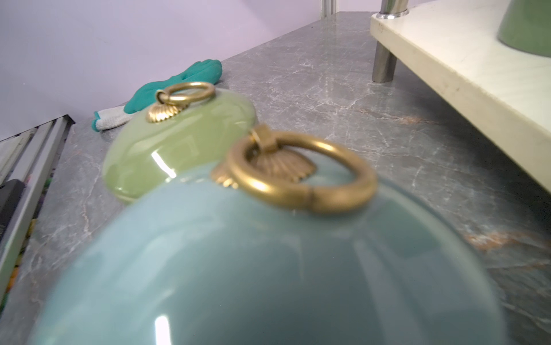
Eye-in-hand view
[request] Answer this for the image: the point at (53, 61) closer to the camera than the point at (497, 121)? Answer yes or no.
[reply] No
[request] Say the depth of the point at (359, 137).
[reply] 184mm
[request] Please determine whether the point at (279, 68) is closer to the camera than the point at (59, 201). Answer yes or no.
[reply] No
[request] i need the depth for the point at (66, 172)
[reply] 245mm
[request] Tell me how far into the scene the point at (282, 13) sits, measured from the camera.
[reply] 522mm
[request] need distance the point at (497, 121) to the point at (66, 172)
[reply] 401mm
